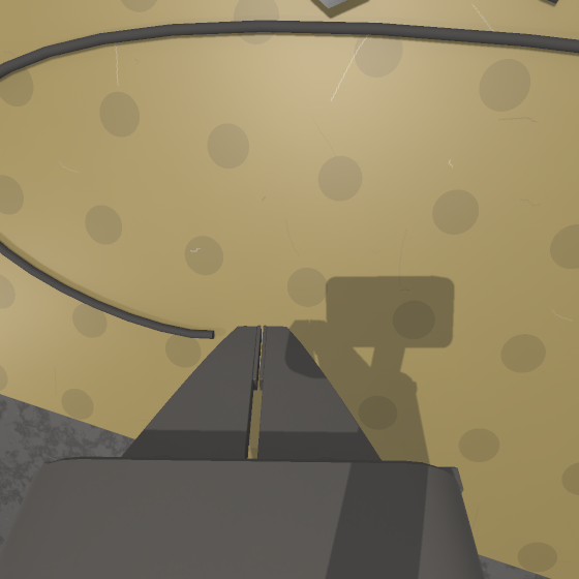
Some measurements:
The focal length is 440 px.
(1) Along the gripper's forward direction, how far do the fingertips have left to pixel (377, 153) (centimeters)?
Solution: Still 11.1 centimetres.
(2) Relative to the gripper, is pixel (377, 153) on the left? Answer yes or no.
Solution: no
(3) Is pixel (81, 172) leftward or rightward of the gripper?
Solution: left
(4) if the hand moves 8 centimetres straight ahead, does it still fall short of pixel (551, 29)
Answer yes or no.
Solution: yes
